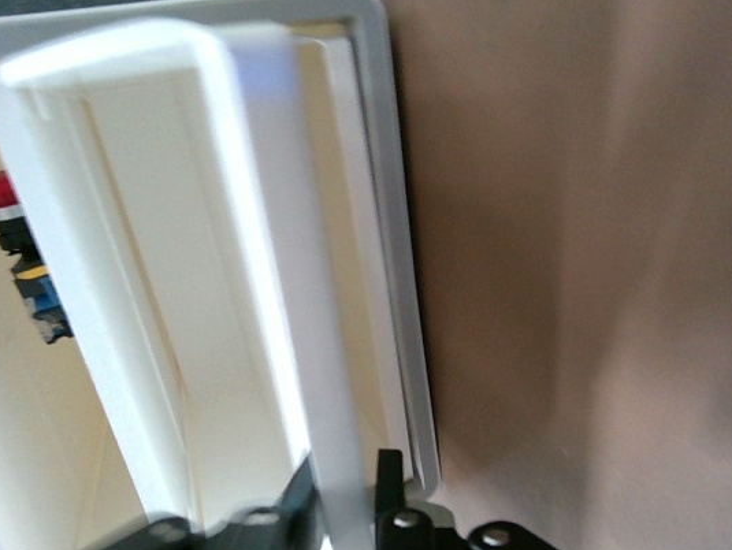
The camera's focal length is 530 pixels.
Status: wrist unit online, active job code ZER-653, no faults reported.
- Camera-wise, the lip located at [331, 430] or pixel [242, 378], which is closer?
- The lip located at [331, 430].
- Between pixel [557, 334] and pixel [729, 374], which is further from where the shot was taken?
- Pixel [557, 334].
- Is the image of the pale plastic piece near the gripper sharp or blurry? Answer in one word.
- Blurry
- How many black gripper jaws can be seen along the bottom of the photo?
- Two jaws
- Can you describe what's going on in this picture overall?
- A black gripper is at the edge of a pale, bin-like plastic piece, which is blurred by motion or closeness. Behind it is a cream container with a grey rim, with some small colourful items at the left and a plain brownish surface on the right.
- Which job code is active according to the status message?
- The active job code is ZER-653.
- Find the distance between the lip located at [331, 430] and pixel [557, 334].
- About 3.4 inches.
